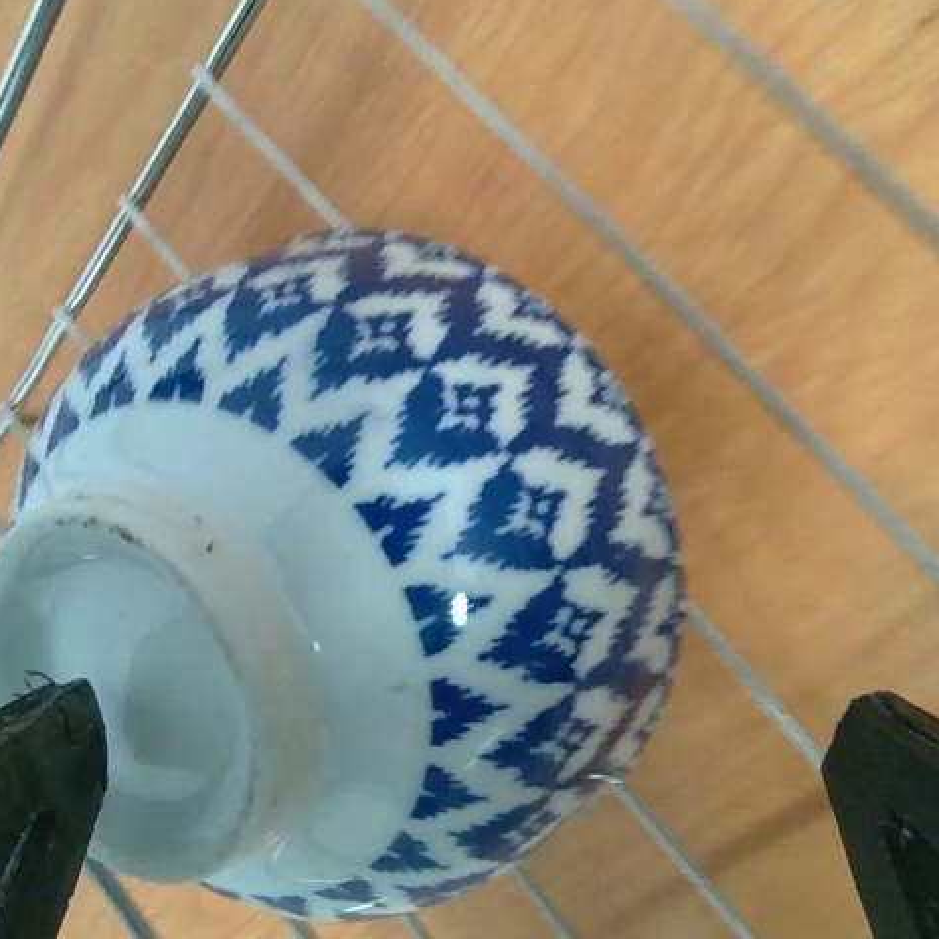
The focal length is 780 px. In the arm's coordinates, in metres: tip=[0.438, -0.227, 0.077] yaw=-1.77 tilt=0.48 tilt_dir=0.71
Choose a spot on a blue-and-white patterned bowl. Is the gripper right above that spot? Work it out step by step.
Blue-and-white patterned bowl: at (341, 534)
Where the gripper would land: (465, 732)
Error right in the image ≈ -0.012 m
Error up in the image ≈ 0.026 m
Image right, in the arm's axes = (cos(yaw), sin(yaw)) = (cos(-1.77), sin(-1.77)) = (-0.198, -0.980)
Image up, in the arm's axes = (-sin(yaw), cos(yaw)) = (0.980, -0.198)
Move = error right · image right + error up · image up = -0.012 · (-0.198, -0.980) + 0.026 · (0.980, -0.198) = (0.028, 0.007) m
Goal = tip + move = (0.438, -0.227) + (0.028, 0.007) = (0.466, -0.220) m
Distance to move = √(0.028² + 0.007²) = 0.029 m
Lined up (within 0.02 m)? 0.029 ≥ 0.02, so no
